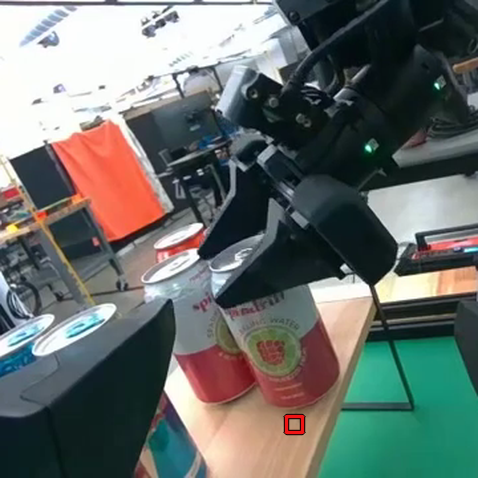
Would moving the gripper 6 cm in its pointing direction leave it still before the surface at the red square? Yep
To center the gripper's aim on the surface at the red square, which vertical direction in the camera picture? Go down to aim at the surface at the red square.
